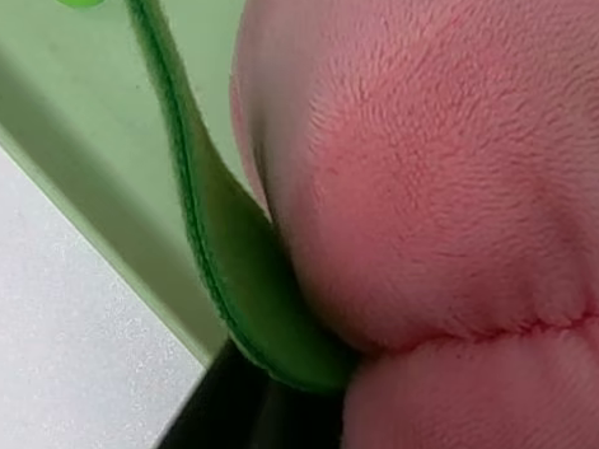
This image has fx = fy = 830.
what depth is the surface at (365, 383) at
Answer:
~3.8 inches.
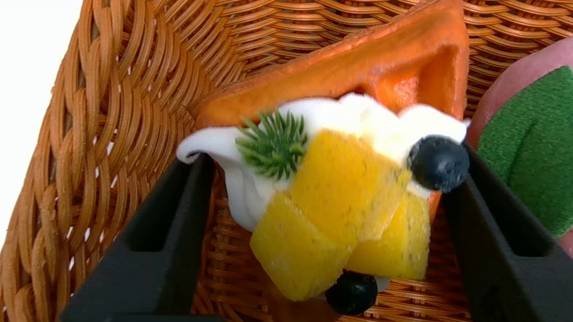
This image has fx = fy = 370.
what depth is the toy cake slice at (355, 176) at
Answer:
~3.2 inches.
